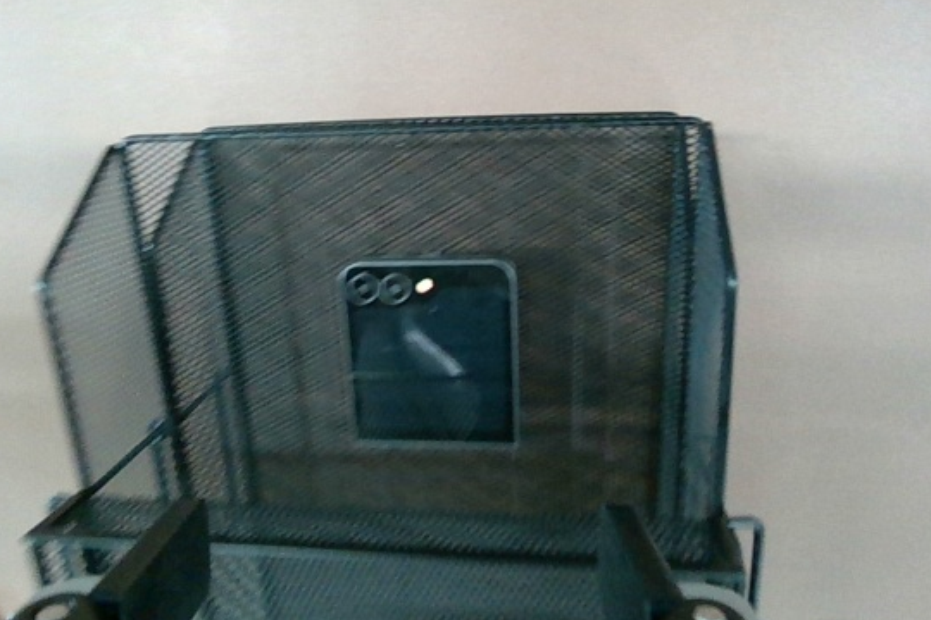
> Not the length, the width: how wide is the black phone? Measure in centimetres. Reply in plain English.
About 6.9 centimetres.
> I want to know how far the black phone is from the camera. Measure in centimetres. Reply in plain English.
Roughly 27.1 centimetres.
